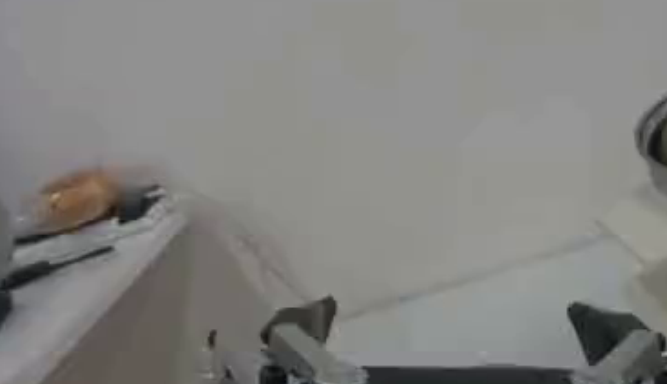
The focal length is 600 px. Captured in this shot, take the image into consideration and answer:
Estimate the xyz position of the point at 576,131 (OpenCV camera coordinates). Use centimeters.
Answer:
(27.9, -6.9, 65.6)

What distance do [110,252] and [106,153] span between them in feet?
0.517

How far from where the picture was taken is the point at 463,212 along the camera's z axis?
70.9 centimetres

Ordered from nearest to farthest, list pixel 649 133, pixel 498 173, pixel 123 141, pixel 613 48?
pixel 649 133, pixel 613 48, pixel 498 173, pixel 123 141

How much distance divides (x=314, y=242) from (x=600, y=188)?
1.150ft

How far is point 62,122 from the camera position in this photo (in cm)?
76.7

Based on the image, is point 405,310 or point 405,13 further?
point 405,310

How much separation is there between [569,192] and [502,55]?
18.1 cm

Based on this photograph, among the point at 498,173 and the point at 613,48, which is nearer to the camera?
the point at 613,48

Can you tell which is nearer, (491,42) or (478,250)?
(491,42)

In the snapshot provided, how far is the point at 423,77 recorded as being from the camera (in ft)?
2.199

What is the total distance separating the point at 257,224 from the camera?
76.0cm

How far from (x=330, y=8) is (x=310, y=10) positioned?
0.074 feet

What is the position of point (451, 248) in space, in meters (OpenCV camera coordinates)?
(0.144, 0.069, 0.725)

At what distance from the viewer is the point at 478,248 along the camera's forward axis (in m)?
0.719

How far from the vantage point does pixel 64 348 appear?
51.1 centimetres

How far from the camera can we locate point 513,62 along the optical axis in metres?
0.646

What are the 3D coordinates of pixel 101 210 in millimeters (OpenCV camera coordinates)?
(-250, 19, 709)

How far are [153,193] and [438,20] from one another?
0.390 metres

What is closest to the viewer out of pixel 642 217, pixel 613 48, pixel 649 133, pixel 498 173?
pixel 642 217

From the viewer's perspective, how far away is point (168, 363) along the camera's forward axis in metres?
0.834

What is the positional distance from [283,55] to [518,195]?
31.7 cm

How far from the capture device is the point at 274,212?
752 mm
